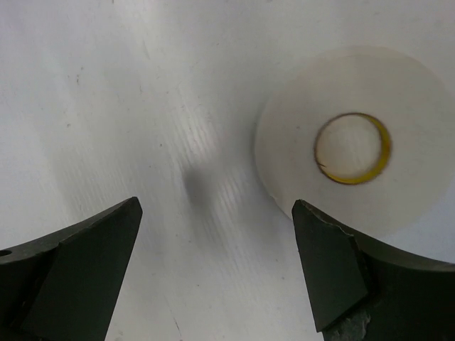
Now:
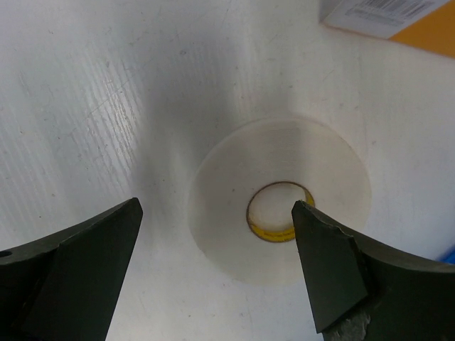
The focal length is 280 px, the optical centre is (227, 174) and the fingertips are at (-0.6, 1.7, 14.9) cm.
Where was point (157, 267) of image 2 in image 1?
[233, 221]
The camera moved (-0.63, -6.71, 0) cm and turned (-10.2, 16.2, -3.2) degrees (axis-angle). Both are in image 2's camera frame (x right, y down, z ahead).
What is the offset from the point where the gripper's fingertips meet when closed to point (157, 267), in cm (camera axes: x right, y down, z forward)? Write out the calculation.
Same point in image 1: (233, 221)
Lens distortion: small
With the camera's turn undone = (233, 221) rotated by (10.2, -16.2, 3.2) degrees = (151, 169)
Shift in y = 169 - 267 = -98 px
Pixels from centre = 169 - 174 = -5 px
Depth = (focal length * move down - pixels from centre * move ahead) / shift = (280 * (-6.71) - (-5) * 0) / (-98) = (-1878.8 - 0) / (-98) = -1878.8 / (-98) = 19.2 cm
Right of the camera = (x - centre x) * depth / focal length = (157 - 227) * 19.2 / 280 = -4.8 cm
Down from the camera = (y - centre y) * depth / focal length = (267 - 174) * 19.2 / 280 = 6.4 cm
From the fingertips = (right, down, depth) - fingertips = (-4.8, 6.4, 19.2) - (-0.6, 1.7, 14.9) = (-4.2, 4.7, 4.3) cm
Would the fingertips close on that exact spot? no
